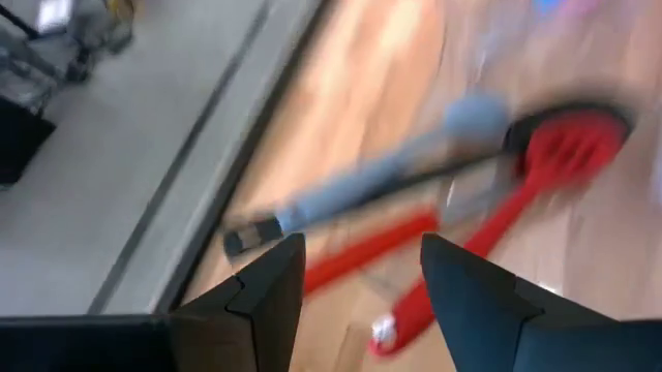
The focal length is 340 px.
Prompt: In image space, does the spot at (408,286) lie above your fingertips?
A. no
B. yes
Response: A

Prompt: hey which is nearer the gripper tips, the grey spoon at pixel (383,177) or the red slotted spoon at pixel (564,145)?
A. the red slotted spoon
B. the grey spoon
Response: B

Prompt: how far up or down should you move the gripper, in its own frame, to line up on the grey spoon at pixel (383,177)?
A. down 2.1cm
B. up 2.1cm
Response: A

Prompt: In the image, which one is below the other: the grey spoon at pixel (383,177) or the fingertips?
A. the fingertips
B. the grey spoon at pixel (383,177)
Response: A

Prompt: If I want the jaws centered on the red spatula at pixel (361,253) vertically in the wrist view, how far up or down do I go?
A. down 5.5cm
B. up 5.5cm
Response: A

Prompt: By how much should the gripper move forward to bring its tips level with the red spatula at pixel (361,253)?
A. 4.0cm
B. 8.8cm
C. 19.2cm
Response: B

